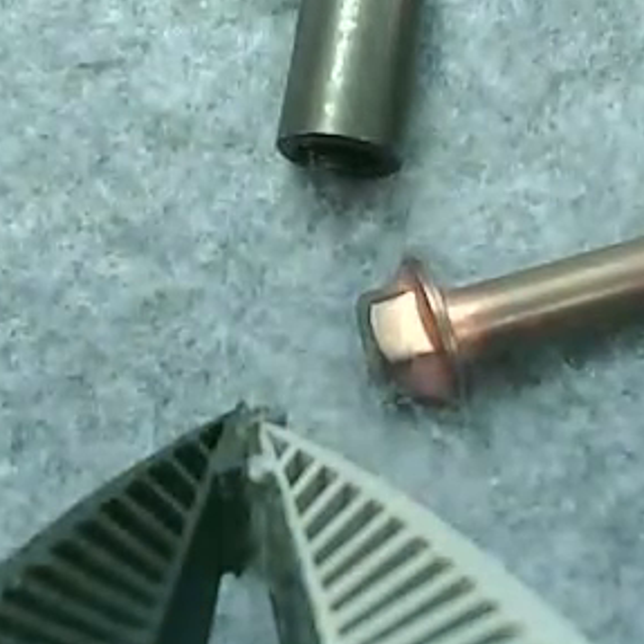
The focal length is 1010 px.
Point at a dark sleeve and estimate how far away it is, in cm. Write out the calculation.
Location: (357, 34)
Endpoints: (296, 28), (416, 48)
Size in the image = sqrt((416 - 296)^2 + (48 - 28)^2) = 122 px
Real size ≈ 1.7 cm
Distance from the camera = focal length * real size / size in the image = 1010 * 1.7 / 122 = 14.1 cm
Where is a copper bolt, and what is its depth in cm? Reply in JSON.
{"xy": [624, 288], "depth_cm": 13.3}
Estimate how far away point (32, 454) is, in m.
0.14
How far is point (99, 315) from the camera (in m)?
0.14
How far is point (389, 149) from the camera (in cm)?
13.6
